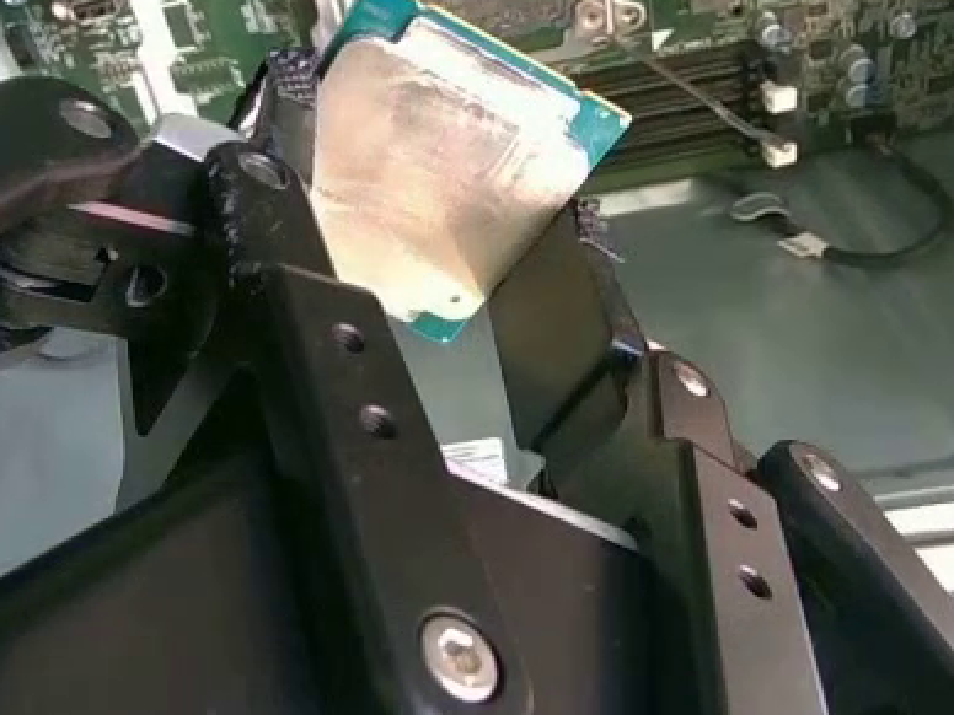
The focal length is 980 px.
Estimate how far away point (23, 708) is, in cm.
5.3
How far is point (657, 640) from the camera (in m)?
0.079
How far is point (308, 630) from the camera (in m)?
0.066
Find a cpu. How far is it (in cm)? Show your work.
Pixel: (438, 170)
Edges: (314, 105), (540, 230)
Apparent span = sqrt((540 - 314)^2 + (230 - 105)^2) = 258 px
Physical span ≈ 4.0 cm
Distance = focal length * physical span / apparent span = 980 * 4.0 / 258 = 15.2 cm
